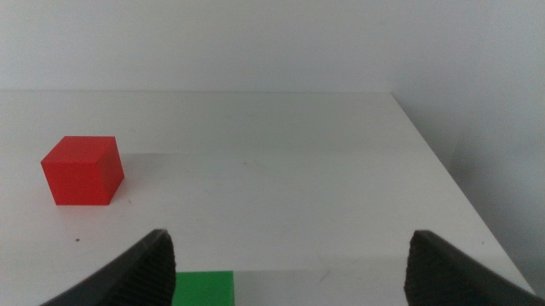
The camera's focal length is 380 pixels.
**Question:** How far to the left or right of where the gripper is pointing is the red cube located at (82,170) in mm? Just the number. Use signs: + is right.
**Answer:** -183

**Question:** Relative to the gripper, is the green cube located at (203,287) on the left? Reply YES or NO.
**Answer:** YES

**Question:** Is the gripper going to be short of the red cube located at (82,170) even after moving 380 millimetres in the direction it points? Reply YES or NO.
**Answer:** NO

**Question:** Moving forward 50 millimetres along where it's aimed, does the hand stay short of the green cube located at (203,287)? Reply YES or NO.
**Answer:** YES

